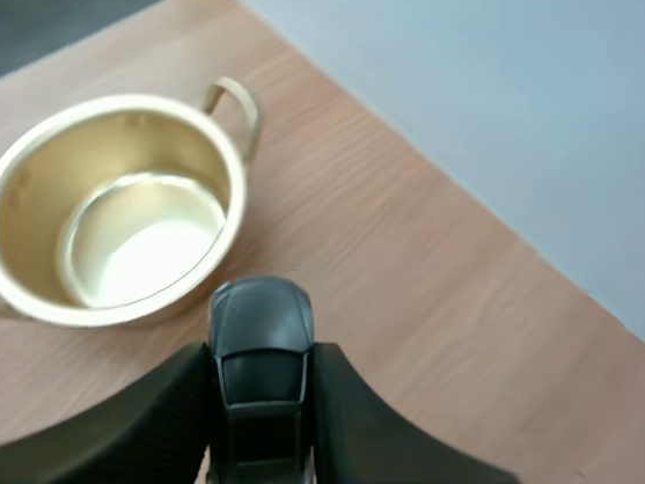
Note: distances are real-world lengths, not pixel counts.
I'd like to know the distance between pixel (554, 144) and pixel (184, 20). 373 mm
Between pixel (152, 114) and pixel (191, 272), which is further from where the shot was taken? pixel (152, 114)
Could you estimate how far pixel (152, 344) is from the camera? 304 mm
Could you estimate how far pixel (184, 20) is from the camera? 452 mm
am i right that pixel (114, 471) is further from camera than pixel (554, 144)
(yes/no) no
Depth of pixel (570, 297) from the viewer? 329 mm
